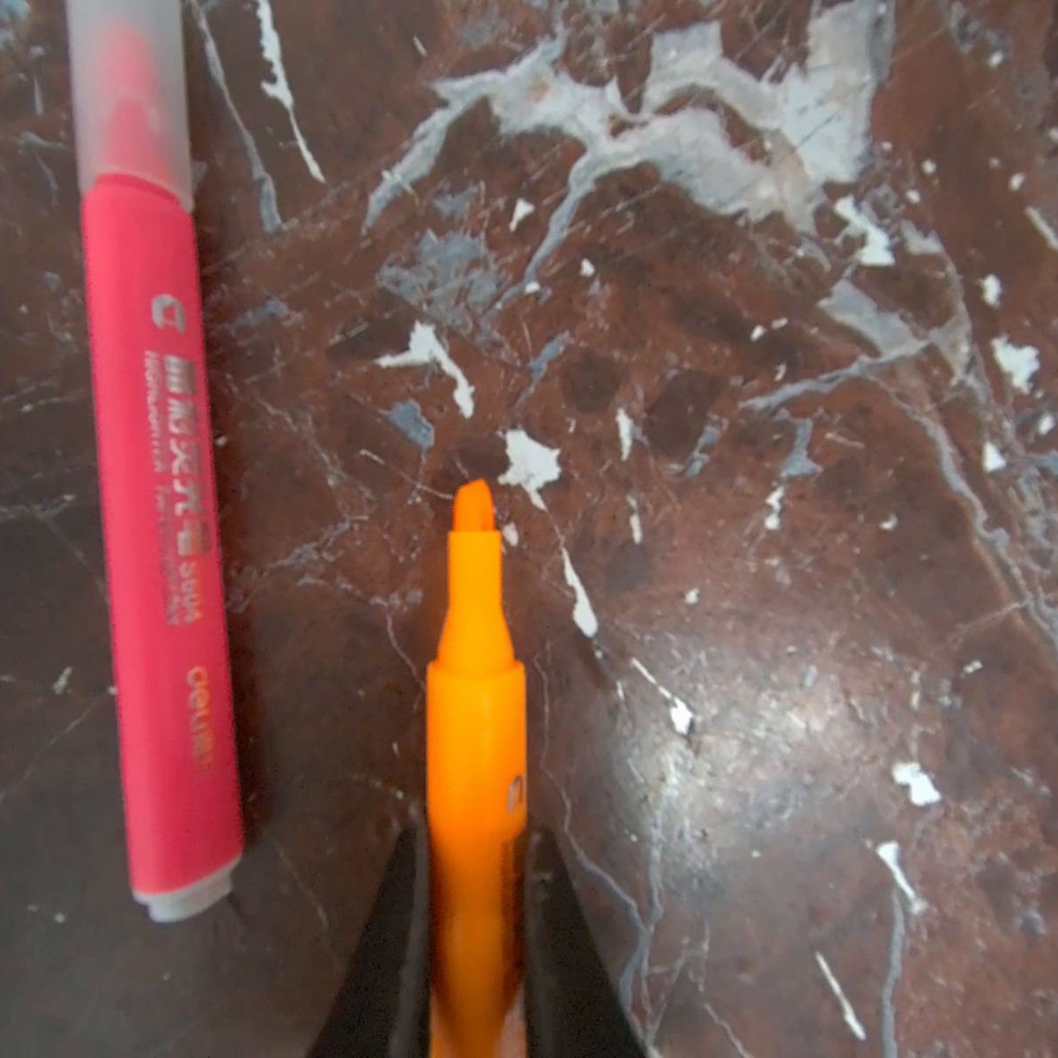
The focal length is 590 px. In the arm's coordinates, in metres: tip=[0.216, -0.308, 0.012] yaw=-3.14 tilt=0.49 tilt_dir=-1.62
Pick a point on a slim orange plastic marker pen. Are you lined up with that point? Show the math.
Slim orange plastic marker pen: at (474, 721)
Where the gripper would land: (480, 861)
Offset right in the image ~ -0.002 m
Offset up in the image ~ 0.025 m
Image right, in the arm's axes = (cos(yaw), sin(yaw)) = (cos(-3.14), sin(-3.14)) = (-1.000, -0.002)
Image up, in the arm's axes = (-sin(yaw), cos(yaw)) = (0.002, -1.000)
Move = offset right * image right + offset up * image up = -0.002 * (-1.000, -0.002) + 0.025 * (0.002, -1.000) = (0.002, -0.025) m
Goal = tip + move = (0.216, -0.308) + (0.002, -0.025) = (0.218, -0.333) m
Distance to move = sqrt(0.002**2 + (-0.025)**2) = 0.025 m
Lined up (within 0.02 m)? 0.025 >= 0.02, so no
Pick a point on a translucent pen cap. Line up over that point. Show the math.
Translucent pen cap: at (127, 34)
Where the gripper would land: (480, 861)
Offset right in the image ~ -0.053 m
Offset up in the image ~ 0.119 m
Image right, in the arm's axes = (cos(yaw), sin(yaw)) = (cos(-3.14), sin(-3.14)) = (-1.000, -0.002)
Image up, in the arm's axes = (-sin(yaw), cos(yaw)) = (0.002, -1.000)
Move = offset right * image right + offset up * image up = -0.053 * (-1.000, -0.002) + 0.119 * (0.002, -1.000) = (0.053, -0.119) m
Goal = tip + move = (0.216, -0.308) + (0.053, -0.119) = (0.269, -0.427) m
Distance to move = sqrt(0.053**2 + (-0.119)**2) = 0.130 m
Lined up before the move (within 0.02 m)? 0.130 >= 0.02, so no
